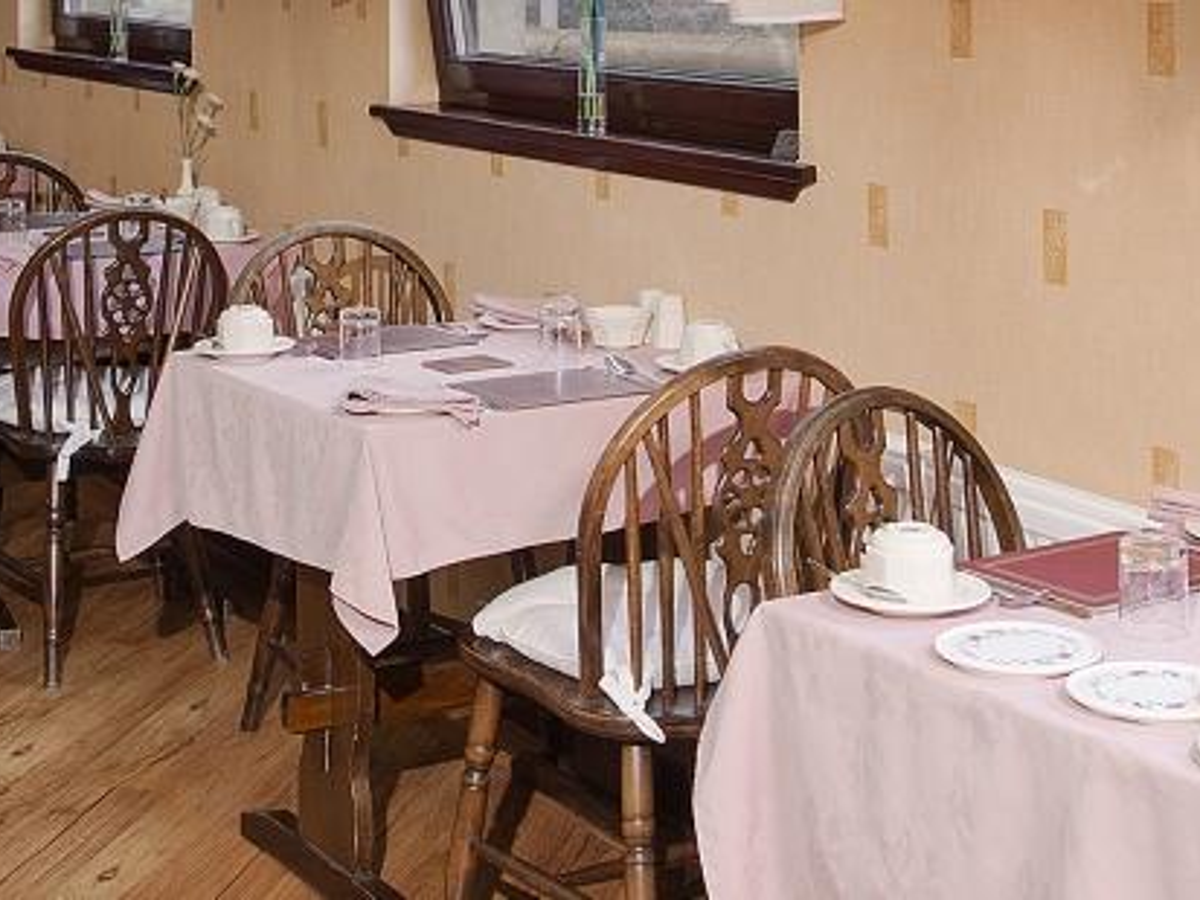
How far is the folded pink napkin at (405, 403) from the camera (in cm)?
370.7
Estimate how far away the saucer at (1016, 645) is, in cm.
237.3
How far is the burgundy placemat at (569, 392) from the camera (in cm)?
381.6
